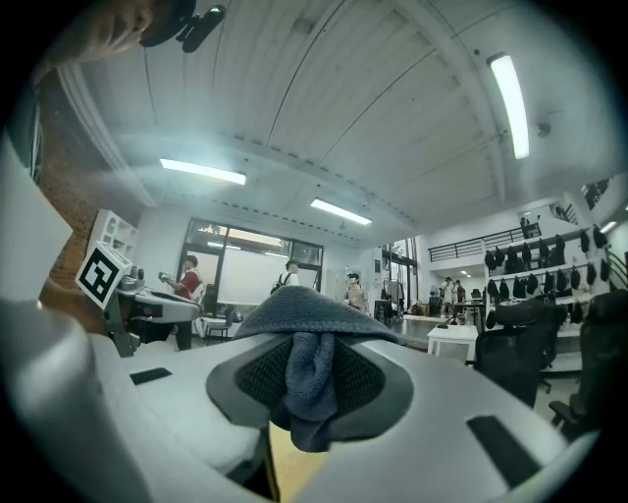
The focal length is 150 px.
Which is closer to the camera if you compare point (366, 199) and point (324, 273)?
point (366, 199)
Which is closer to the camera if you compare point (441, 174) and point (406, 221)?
point (441, 174)
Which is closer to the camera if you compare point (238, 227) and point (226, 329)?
point (226, 329)
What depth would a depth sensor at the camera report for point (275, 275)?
around 3.80 m
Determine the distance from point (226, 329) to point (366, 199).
around 3.39 m
